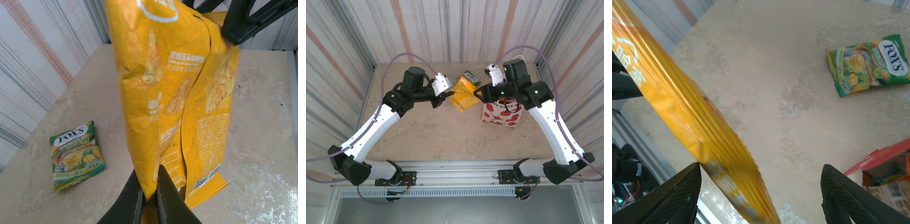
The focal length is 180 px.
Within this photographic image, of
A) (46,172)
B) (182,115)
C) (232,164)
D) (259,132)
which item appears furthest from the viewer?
(46,172)

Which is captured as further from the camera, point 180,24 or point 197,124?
point 197,124

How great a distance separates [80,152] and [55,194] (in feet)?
0.372

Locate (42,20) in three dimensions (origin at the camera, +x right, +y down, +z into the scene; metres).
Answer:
(-0.320, -0.278, 0.552)

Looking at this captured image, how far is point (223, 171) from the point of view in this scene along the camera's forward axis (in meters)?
0.391

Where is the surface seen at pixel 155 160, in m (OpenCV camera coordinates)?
(0.003, 0.020, 0.073)

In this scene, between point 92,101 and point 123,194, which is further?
point 92,101

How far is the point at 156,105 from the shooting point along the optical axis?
6.6cm

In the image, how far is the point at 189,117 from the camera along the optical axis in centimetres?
11.1

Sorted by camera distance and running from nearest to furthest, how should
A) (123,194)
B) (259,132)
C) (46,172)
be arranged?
1. (123,194)
2. (259,132)
3. (46,172)

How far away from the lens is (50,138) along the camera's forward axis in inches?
20.76

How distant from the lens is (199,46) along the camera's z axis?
3.24 inches

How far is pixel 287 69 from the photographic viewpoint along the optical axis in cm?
51.9

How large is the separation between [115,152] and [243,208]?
0.306m

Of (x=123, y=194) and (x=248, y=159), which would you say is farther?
(x=248, y=159)

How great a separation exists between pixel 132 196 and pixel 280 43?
764 mm

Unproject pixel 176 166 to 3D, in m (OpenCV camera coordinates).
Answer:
(0.017, 0.032, 0.105)

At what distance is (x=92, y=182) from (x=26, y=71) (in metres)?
0.378

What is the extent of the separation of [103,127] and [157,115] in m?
0.481

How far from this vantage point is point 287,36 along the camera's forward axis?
23.30 inches

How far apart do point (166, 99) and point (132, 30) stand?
3.5 cm

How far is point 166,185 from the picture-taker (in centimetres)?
7.1

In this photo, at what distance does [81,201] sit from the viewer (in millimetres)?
414
